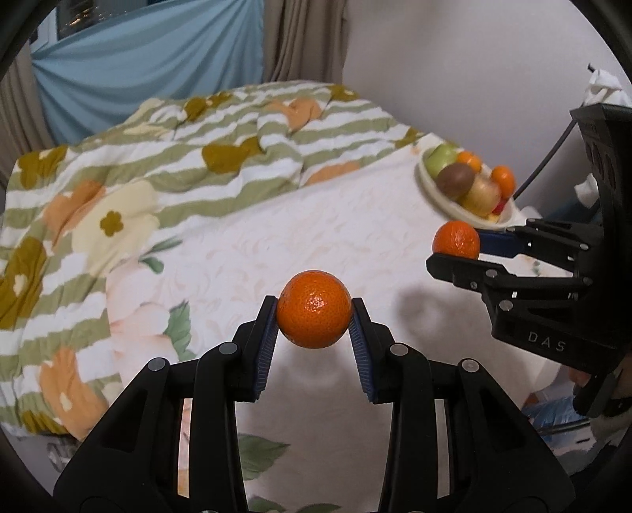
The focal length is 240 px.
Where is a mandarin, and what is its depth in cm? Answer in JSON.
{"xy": [315, 302], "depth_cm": 9.7}
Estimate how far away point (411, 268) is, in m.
0.27
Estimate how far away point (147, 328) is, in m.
0.19
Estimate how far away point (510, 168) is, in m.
0.66
